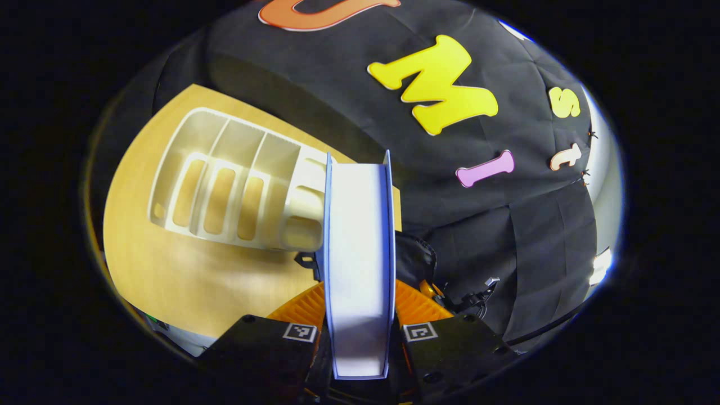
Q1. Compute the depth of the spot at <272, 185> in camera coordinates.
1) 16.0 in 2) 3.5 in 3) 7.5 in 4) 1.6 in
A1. 1)

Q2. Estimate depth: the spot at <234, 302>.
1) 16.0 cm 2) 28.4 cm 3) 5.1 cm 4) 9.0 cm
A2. 2)

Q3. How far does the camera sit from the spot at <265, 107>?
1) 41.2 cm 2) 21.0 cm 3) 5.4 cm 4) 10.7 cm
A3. 1)

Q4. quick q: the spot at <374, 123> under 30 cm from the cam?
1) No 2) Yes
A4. 1)

